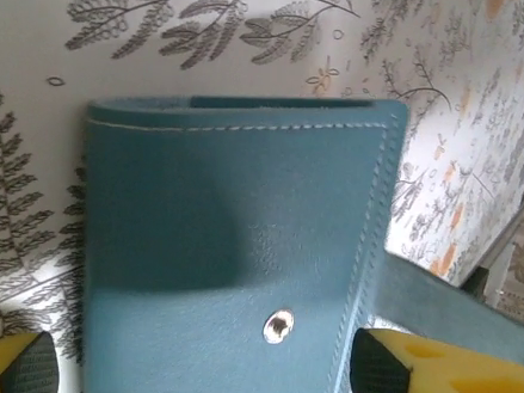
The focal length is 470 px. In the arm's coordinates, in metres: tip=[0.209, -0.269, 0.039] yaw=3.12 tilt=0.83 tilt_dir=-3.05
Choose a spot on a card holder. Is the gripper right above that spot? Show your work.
Card holder: pixel (239, 264)
Going straight down, the gripper lands at: (179, 336)
Error right in the image ~ 0.013 m
Error up in the image ~ 0.013 m
Image right, in the arm's axes = (cos(yaw), sin(yaw)) = (cos(3.12), sin(3.12)) = (-1.000, 0.022)
Image up, in the arm's axes = (-sin(yaw), cos(yaw)) = (-0.022, -1.000)
Move = error right * image right + error up * image up = 0.013 * (-1.000, 0.022) + 0.013 * (-0.022, -1.000) = (-0.013, -0.013) m
Target = tip + move = (0.209, -0.269) + (-0.013, -0.013) = (0.196, -0.282) m
Length of the move = sqrt((-0.013)**2 + (-0.013)**2) = 0.018 m
Lined up (within 0.02 m)? 0.018 < 0.02, so yes
